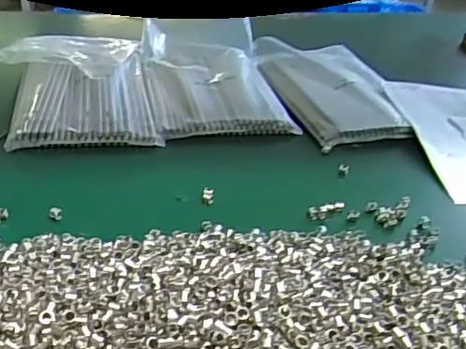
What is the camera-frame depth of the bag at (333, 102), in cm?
83.7
